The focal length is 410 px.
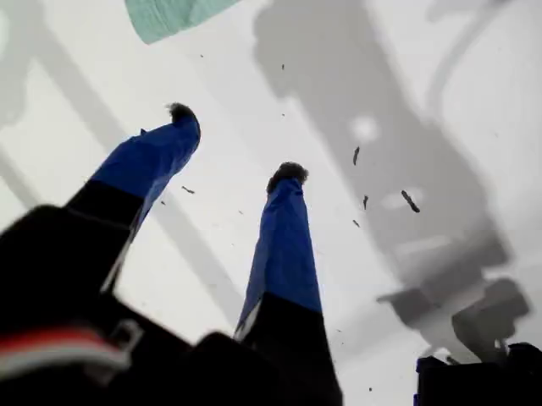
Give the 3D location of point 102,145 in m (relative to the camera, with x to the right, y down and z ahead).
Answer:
(-0.117, -0.041, 0.294)

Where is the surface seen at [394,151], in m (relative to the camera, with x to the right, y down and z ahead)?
(0.064, -0.026, 0.210)

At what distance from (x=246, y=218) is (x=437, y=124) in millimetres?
131

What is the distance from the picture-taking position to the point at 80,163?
314mm

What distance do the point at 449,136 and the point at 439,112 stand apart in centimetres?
1.2

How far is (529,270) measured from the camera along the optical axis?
0.704 feet

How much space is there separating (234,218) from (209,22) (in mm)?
122

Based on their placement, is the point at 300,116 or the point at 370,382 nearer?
the point at 300,116

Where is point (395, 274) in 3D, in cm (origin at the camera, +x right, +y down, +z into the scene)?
(7.7, 4.3, 25.0)

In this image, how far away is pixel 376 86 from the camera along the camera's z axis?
198 millimetres

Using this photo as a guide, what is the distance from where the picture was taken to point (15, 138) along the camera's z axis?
1.092 ft

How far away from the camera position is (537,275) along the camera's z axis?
0.704 ft

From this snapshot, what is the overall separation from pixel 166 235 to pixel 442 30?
0.746ft

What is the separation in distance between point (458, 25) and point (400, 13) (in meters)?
0.024

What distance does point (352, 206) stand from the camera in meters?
0.237

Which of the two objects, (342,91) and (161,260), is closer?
(342,91)

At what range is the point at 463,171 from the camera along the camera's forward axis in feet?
0.664

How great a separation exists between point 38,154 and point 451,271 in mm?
309

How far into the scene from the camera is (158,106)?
0.839 ft

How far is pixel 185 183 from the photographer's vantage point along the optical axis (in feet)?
0.921
